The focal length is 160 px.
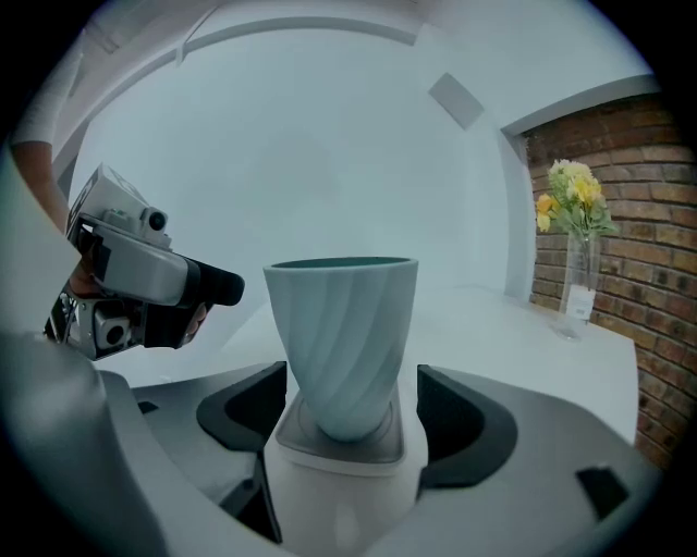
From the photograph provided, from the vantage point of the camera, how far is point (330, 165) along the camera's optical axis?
0.436 metres

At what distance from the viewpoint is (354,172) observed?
1.481 feet

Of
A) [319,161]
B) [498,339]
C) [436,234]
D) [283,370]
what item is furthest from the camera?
[436,234]

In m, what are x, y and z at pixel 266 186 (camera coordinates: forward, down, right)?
(0.417, -0.277, -0.242)

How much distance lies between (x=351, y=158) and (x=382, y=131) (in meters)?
0.169

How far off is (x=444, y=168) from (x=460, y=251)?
0.328m

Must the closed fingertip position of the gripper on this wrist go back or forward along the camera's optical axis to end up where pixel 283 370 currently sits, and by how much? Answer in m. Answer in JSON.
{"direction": "back", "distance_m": 0.031}

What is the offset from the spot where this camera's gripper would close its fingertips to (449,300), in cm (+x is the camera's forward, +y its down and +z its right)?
(30.4, 0.3, 28.4)

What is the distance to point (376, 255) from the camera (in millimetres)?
508

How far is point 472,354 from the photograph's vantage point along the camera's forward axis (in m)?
0.192

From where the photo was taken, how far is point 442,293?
0.487 meters

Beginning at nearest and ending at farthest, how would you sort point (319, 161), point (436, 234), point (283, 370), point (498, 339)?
point (283, 370), point (498, 339), point (319, 161), point (436, 234)

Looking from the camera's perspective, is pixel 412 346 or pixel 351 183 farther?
pixel 351 183

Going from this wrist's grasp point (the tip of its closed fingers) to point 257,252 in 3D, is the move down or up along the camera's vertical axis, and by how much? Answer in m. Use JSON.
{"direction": "up", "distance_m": 0.135}

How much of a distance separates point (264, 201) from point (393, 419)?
546mm

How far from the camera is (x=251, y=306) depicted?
0.466 metres

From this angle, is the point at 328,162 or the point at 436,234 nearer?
the point at 328,162

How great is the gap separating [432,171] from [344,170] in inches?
12.79

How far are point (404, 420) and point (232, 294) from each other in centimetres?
16.5

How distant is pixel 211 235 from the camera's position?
1.348 feet

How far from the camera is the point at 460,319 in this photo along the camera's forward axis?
301 millimetres

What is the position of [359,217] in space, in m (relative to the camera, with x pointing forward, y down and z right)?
(0.479, -0.193, 0.034)

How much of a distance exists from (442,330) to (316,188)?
1.574 feet

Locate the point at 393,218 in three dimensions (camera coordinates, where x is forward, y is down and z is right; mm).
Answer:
(498, -200, 144)

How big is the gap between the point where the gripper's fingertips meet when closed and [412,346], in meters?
0.160

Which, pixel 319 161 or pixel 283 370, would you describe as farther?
pixel 319 161

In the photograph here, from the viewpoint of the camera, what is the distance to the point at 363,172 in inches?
17.93
